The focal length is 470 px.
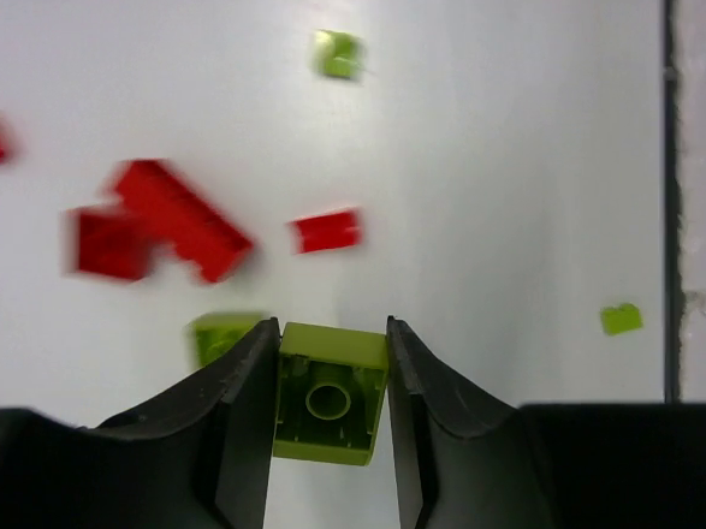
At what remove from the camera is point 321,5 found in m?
0.211

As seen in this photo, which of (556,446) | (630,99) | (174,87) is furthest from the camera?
(174,87)

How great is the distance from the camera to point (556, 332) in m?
0.229

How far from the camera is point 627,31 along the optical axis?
0.200m

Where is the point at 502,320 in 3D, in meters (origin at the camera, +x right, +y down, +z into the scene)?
(0.073, 0.028, 0.231)

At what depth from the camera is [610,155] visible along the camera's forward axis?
0.691 ft

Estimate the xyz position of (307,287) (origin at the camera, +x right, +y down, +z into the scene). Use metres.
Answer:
(-0.023, 0.012, 0.238)

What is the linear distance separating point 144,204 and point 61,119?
74 millimetres

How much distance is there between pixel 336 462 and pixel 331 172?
0.441 feet

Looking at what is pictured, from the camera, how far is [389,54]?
0.212 m

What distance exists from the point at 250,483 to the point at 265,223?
0.152m

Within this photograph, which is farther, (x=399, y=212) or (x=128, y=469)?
(x=399, y=212)

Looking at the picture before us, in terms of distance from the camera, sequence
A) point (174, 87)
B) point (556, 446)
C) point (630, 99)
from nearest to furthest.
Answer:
point (556, 446) < point (630, 99) < point (174, 87)

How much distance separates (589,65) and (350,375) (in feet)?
0.561

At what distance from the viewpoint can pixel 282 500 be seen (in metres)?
0.265

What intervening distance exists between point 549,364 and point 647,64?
142 mm

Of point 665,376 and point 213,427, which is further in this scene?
point 665,376

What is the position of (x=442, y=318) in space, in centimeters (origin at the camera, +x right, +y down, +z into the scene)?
(4.4, 2.7, 23.4)

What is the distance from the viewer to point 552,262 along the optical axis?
0.730 ft

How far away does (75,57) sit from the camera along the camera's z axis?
0.746 ft

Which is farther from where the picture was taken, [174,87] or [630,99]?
[174,87]

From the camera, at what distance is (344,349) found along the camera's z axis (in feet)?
0.438

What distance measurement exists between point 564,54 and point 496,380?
0.508ft
